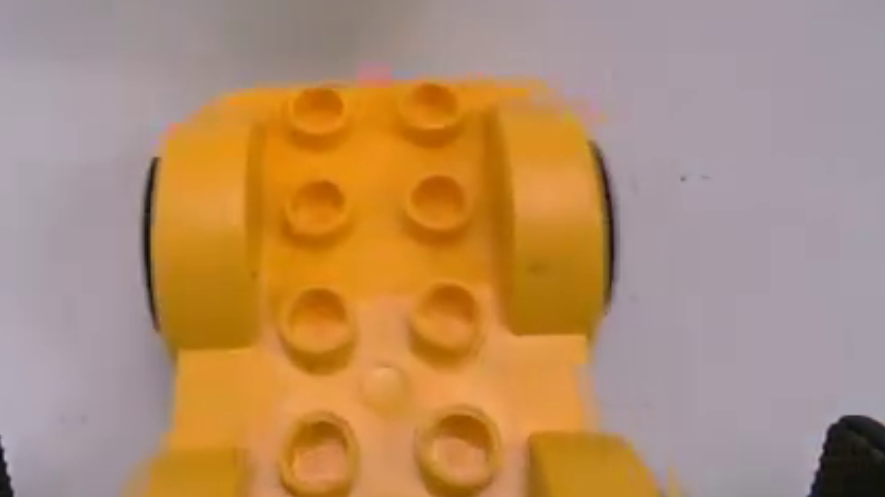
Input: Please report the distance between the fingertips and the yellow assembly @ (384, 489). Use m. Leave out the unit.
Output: 0.004
